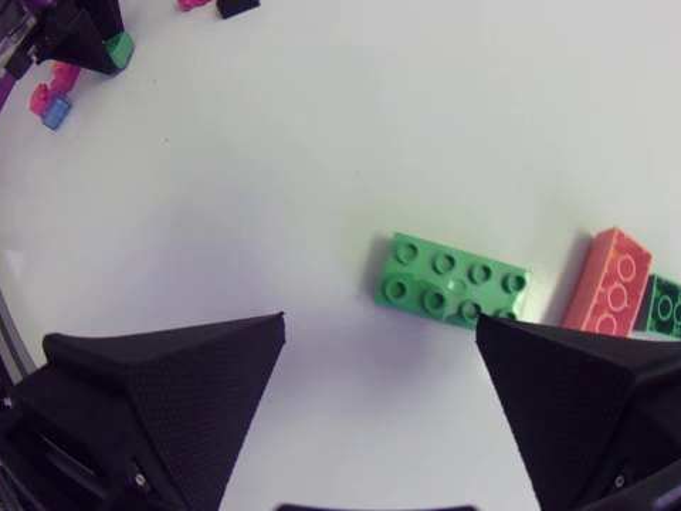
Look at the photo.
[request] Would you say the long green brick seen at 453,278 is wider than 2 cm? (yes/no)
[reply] Yes
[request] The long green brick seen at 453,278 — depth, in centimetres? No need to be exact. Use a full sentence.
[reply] From the viewpoint of this photo, the long green brick seen at 453,278 is 13 cm away.
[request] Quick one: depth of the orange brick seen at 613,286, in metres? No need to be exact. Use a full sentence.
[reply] From the viewpoint of this photo, the orange brick seen at 613,286 is 0.13 m away.
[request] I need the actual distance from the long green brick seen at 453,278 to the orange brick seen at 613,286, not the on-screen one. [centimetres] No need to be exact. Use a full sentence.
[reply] The Euclidean distance from the long green brick seen at 453,278 to the orange brick seen at 613,286 measures 8 cm.
